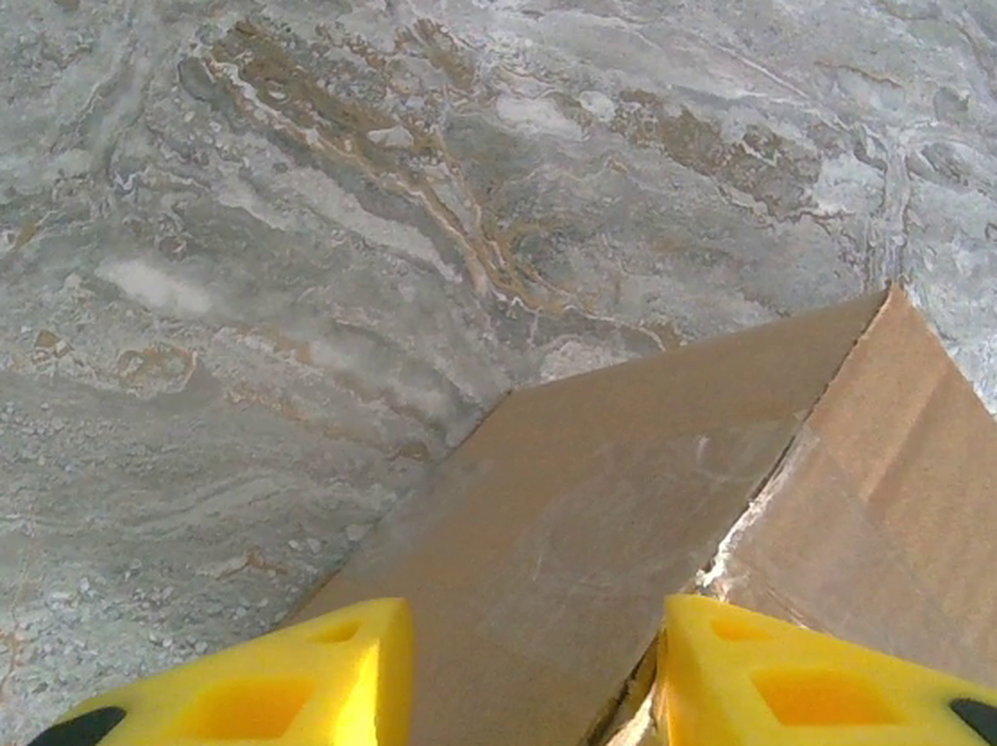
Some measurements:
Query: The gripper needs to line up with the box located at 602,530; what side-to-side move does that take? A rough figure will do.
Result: Right by 12 millimeters.
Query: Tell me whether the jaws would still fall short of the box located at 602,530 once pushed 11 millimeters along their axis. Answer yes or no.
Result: Yes.
